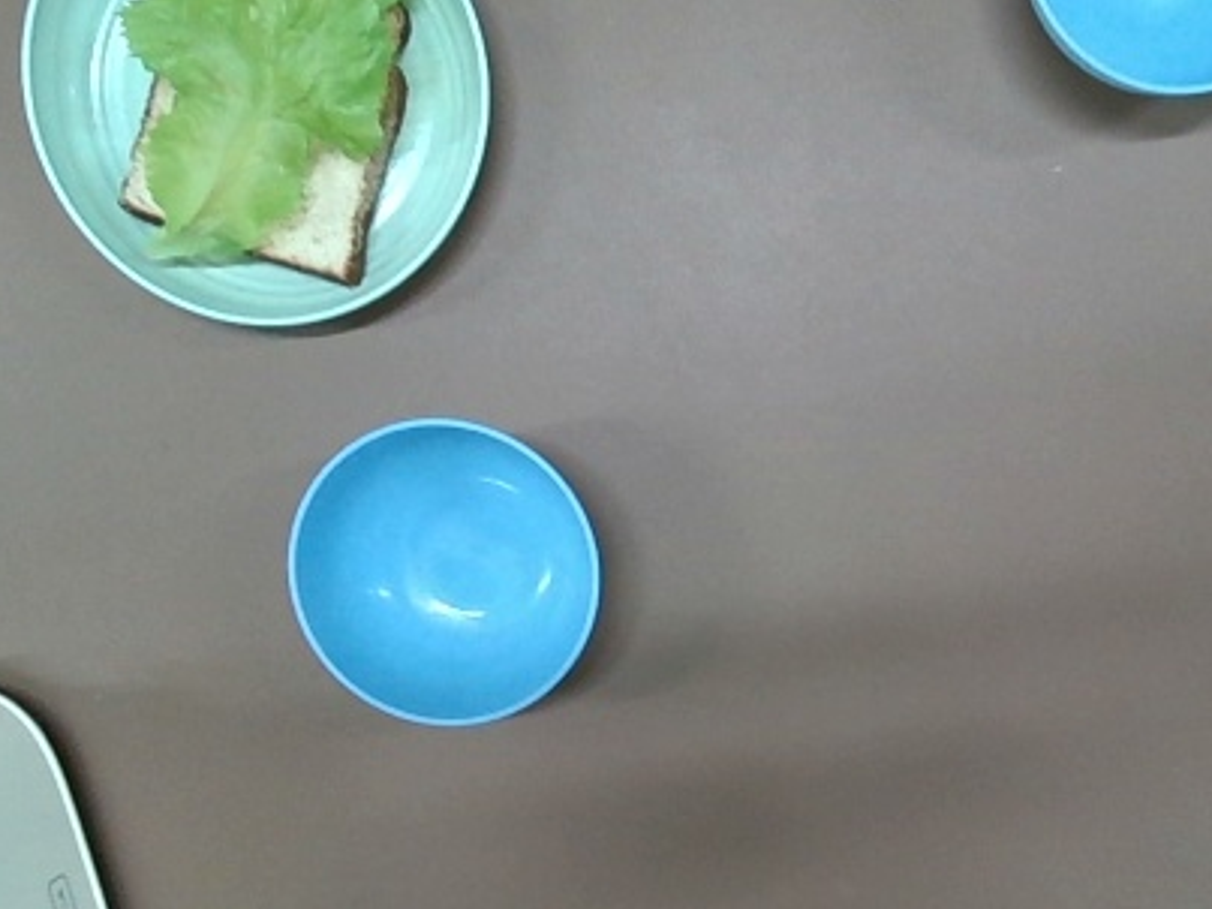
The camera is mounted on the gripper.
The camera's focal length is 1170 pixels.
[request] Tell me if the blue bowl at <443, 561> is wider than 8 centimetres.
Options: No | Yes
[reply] Yes
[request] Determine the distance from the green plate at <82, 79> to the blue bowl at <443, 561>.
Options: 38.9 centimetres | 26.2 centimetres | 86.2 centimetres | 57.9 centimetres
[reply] 26.2 centimetres
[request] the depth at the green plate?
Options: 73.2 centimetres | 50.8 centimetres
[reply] 50.8 centimetres
